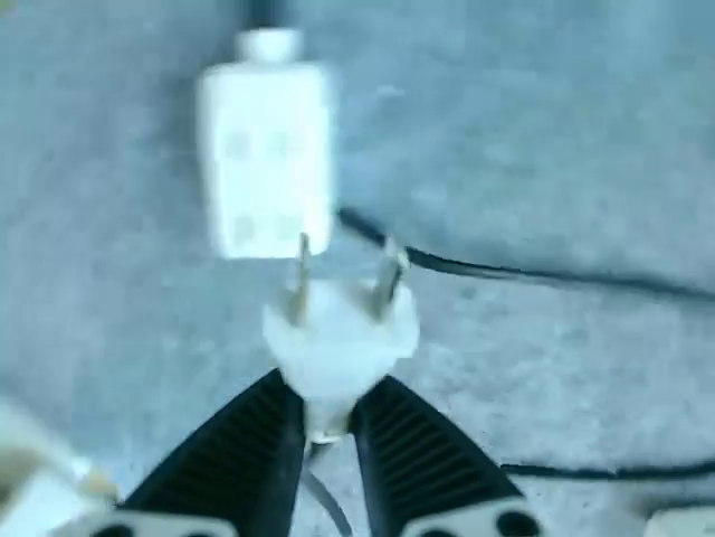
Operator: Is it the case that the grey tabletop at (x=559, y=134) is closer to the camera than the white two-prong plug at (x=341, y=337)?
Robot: No.
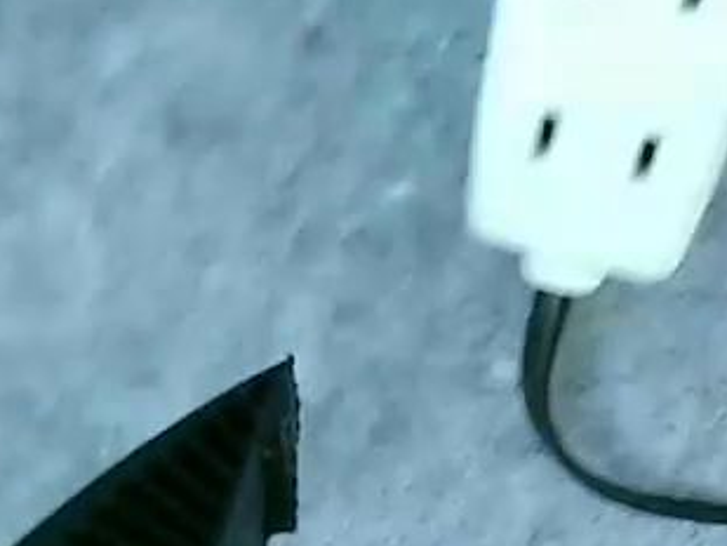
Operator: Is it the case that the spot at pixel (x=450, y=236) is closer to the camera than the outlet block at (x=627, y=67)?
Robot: No.
